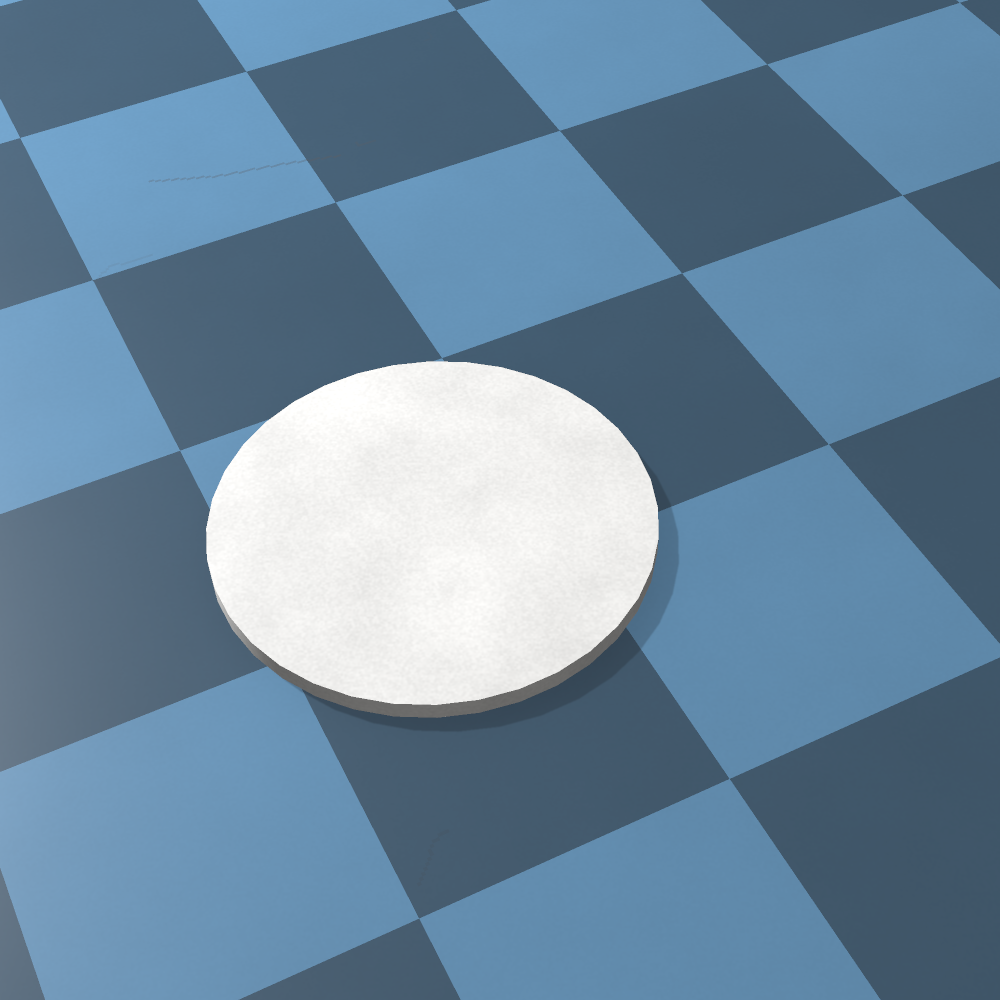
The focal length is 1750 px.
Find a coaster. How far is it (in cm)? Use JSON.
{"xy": [432, 539], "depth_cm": 33.6}
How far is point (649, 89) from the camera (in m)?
0.44
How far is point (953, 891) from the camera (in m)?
0.29
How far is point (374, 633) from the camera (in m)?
0.32
